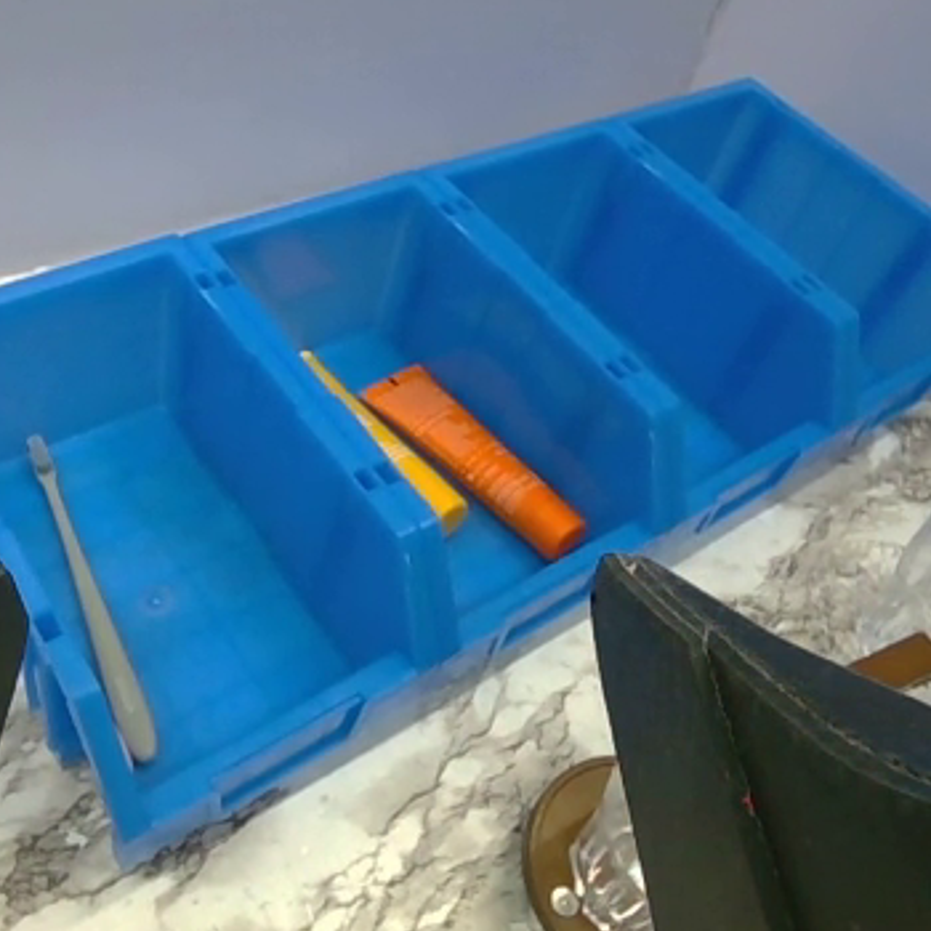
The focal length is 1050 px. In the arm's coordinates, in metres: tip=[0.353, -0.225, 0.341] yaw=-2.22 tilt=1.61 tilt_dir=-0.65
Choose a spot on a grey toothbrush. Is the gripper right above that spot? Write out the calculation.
Grey toothbrush: at (123, 676)
Going straight down, the gripper lands: below the picture
Offset right in the picture ≈ -0.041 m
Offset up in the picture ≈ 0.155 m
Picture right, in the arm's axes = (cos(yaw), sin(yaw)) = (cos(-2.22), sin(-2.22)) = (-0.605, -0.797)
Picture up, in the arm's axes = (-sin(yaw), cos(yaw)) = (0.797, -0.605)
Move = offset right * picture right + offset up * picture up = -0.041 * (-0.605, -0.797) + 0.155 * (0.797, -0.605) = (0.148, -0.061) m
Goal = tip + move = (0.353, -0.225) + (0.148, -0.061) = (0.501, -0.286) m
Distance to move = sqrt(0.148^2 + (-0.061)^2) = 0.160 m
Lined up (within 0.02 m)? 0.160 >= 0.02, so no
